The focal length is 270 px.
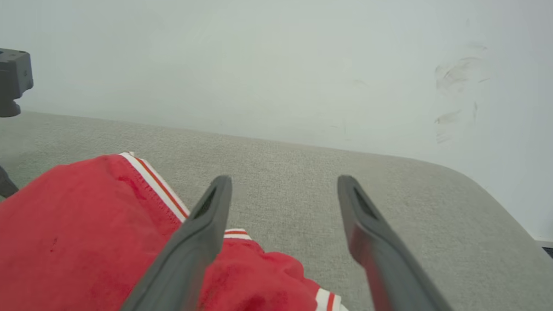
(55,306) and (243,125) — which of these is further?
(243,125)

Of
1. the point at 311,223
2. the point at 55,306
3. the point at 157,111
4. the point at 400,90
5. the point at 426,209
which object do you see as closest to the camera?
the point at 55,306

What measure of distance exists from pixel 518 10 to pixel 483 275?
501mm

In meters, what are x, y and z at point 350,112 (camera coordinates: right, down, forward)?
(0.160, -0.093, 0.579)

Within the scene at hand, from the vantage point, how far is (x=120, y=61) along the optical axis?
558 mm

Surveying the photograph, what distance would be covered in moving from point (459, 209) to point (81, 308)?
381 millimetres

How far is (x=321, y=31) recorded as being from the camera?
1.667 ft

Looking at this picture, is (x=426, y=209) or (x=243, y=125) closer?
(x=426, y=209)

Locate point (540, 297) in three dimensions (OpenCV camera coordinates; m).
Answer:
(0.244, 0.131, 0.224)

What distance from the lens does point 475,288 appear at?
0.224 meters

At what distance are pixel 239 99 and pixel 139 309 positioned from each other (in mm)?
546

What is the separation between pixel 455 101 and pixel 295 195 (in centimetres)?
46.2

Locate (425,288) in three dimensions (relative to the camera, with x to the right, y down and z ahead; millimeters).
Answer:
(36, 32, 61)

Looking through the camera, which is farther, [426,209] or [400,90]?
[400,90]

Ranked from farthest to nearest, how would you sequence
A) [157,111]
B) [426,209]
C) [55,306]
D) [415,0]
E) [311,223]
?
1. [157,111]
2. [415,0]
3. [426,209]
4. [311,223]
5. [55,306]

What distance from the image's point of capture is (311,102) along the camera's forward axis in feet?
1.883

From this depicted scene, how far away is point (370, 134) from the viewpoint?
0.599 m

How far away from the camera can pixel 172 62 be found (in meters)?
0.553

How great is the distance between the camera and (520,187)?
25.15 inches

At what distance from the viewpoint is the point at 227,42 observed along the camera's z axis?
52.8 cm

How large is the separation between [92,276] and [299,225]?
0.173 meters

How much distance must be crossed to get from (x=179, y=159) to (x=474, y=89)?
580 millimetres

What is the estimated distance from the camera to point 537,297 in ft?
0.733
